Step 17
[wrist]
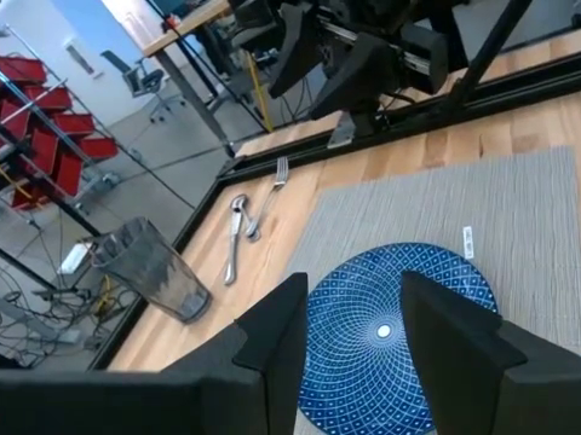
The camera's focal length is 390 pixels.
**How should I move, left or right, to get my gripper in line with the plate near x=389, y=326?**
Right.

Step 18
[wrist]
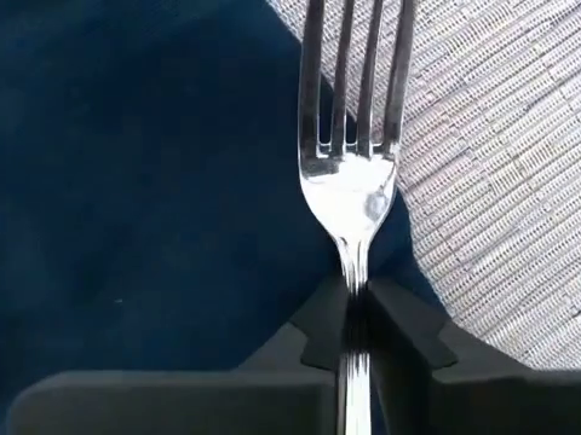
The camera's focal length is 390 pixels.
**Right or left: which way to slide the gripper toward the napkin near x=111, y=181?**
Left.

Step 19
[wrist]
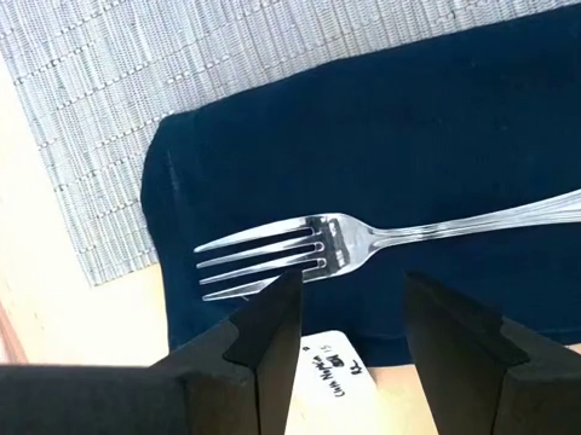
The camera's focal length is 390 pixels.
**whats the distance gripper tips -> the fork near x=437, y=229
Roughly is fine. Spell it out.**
Sixty-four millimetres.

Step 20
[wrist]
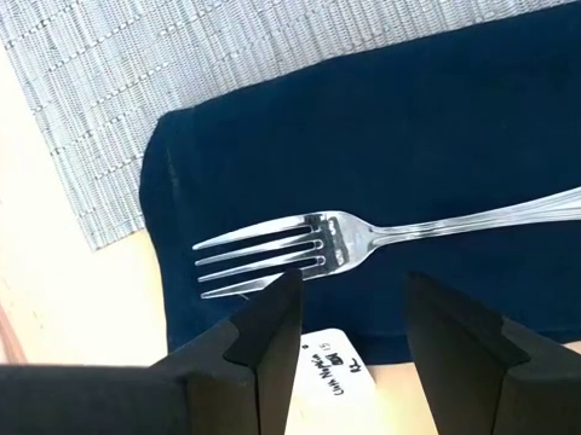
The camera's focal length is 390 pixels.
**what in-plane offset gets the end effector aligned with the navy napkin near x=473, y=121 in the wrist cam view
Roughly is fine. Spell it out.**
Right: fifty millimetres, up: forty millimetres.

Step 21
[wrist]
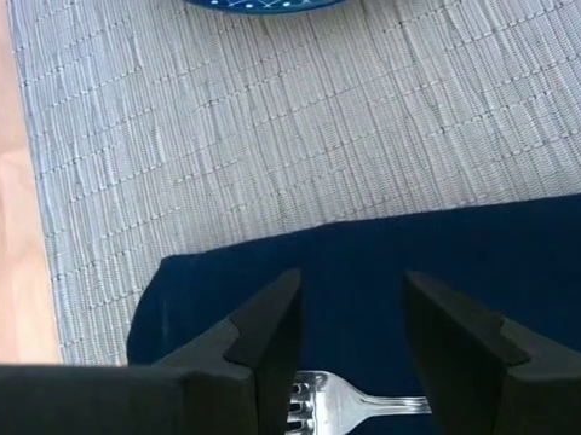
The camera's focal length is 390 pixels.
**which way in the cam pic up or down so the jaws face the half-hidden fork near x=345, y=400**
Down.

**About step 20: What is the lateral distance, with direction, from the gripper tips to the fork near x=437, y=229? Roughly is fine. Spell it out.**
Right: thirty-eight millimetres.

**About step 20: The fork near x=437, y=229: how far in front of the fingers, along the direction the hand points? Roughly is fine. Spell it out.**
Fifty-two millimetres.

